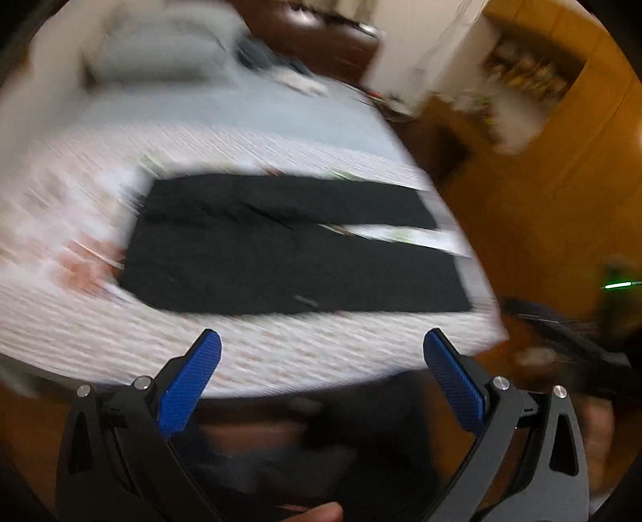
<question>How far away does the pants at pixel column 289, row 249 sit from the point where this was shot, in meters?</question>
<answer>0.534 meters.</answer>
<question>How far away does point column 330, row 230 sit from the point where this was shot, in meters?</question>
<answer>0.612 meters.</answer>
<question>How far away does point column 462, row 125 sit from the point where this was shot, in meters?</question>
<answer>1.629 meters.</answer>
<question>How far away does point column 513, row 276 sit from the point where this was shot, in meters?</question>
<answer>1.341 meters.</answer>
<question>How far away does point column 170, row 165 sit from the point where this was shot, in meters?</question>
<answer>0.571 meters.</answer>
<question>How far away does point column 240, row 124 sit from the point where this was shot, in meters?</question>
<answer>0.792 meters.</answer>
